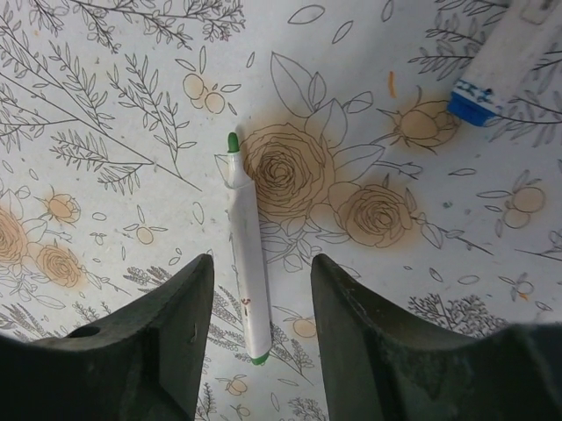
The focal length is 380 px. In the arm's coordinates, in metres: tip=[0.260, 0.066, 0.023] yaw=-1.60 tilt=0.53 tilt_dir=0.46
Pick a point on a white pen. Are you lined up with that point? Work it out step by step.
White pen: pixel (242, 199)
Spot straight below the gripper: (273, 239)
Gap right in the picture ≈ -0.011 m
Gap up in the picture ≈ 0.022 m
Picture right, in the arm's axes = (cos(yaw), sin(yaw)) = (cos(-1.60), sin(-1.60)) = (-0.029, -1.000)
Picture up, in the arm's axes = (-sin(yaw), cos(yaw)) = (1.000, -0.029)
Move = gap right × picture right + gap up × picture up = -0.011 × (-0.029, -1.000) + 0.022 × (1.000, -0.029) = (0.022, 0.010) m
New position = tip + move = (0.260, 0.066) + (0.022, 0.010) = (0.282, 0.076) m
Length of the move = √(0.022² + 0.010²) = 0.024 m
Lined up (within 0.02 m)? 0.024 ≥ 0.02, so no
